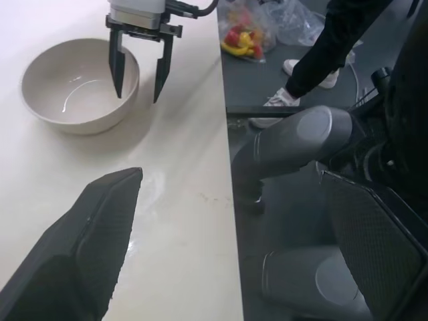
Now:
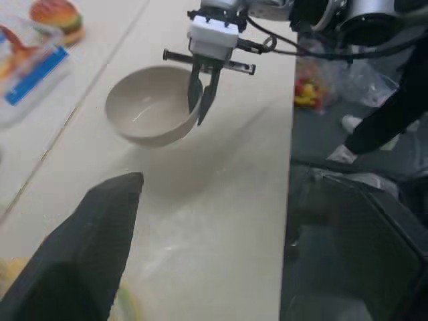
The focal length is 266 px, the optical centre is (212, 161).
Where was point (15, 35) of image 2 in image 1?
out of view
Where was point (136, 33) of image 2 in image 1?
out of view
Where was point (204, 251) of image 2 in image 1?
[135, 233]
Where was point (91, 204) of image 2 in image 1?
on the gripper
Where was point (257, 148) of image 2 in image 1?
[182, 95]
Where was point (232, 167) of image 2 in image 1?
[154, 124]
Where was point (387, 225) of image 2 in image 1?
on the gripper
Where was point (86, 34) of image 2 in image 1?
out of view
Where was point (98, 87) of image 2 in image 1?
out of view
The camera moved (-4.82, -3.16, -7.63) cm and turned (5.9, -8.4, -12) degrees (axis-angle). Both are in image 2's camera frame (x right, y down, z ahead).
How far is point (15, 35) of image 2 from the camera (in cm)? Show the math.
Match in image 1: out of view, so can't triangulate
Depth by eye ≈ 55.0 cm
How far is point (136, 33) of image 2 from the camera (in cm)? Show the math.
Match in image 1: out of view, so can't triangulate
Depth by eye ≈ 59.0 cm
